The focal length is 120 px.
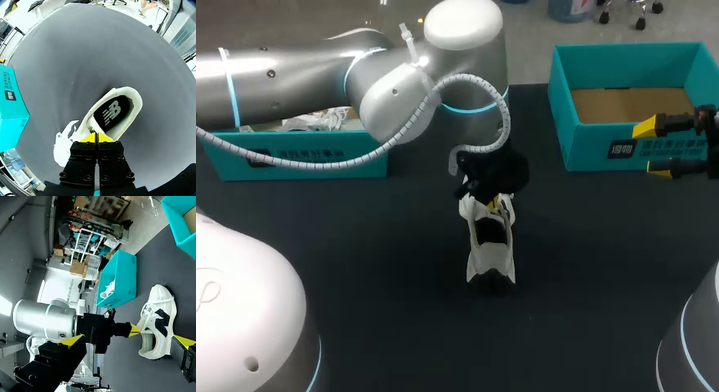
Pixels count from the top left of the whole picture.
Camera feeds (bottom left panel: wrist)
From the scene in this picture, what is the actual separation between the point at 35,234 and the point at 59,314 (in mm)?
4534

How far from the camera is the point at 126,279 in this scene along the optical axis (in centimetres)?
66.4

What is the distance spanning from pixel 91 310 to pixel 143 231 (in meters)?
2.11

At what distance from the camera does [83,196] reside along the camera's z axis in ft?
13.00

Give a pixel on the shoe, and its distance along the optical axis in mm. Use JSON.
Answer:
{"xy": [153, 350], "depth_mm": 317}

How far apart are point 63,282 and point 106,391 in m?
4.43

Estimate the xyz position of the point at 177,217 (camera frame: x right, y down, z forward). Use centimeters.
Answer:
(29.2, -31.5, 31.9)

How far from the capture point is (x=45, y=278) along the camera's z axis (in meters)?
5.00

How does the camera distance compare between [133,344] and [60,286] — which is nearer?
[133,344]

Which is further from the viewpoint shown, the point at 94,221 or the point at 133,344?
the point at 94,221

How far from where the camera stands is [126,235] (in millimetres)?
3177

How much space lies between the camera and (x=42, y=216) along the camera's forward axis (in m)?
2.83

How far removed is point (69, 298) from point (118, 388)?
3937 mm

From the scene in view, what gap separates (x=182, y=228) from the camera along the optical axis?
11.37 inches

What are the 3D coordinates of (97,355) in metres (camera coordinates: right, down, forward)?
(-0.043, 0.749, 1.327)

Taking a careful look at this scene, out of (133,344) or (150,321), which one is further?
(133,344)

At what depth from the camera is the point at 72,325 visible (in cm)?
28.9

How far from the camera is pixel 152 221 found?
2.06 meters
